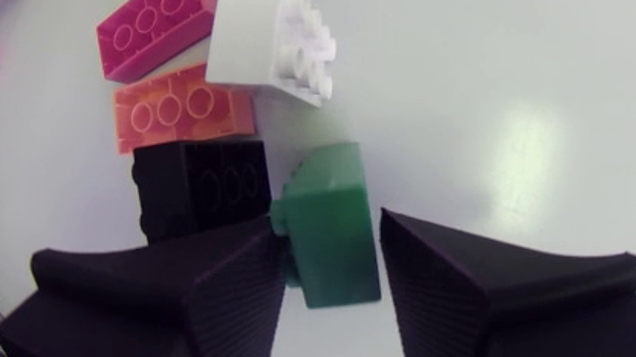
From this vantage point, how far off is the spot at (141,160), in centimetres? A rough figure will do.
approx. 9 centimetres
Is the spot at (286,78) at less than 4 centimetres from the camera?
no
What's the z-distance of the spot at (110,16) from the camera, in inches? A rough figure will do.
approx. 5 inches
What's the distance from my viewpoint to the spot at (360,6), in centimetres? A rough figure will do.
approx. 13 centimetres
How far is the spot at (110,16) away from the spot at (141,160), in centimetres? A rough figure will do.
approx. 10 centimetres
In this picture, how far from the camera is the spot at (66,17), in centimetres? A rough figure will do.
approx. 17 centimetres
